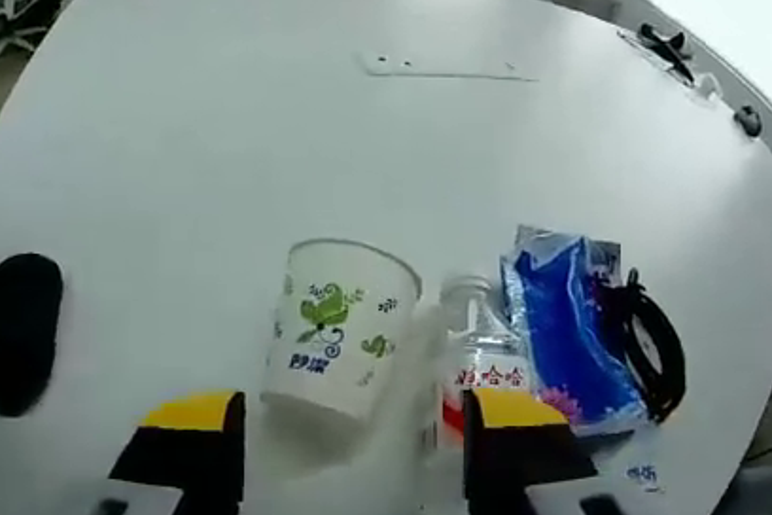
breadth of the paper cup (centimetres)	5.8
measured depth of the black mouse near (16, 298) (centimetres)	17.1
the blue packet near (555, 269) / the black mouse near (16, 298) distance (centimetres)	34.7
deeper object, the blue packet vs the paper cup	blue packet
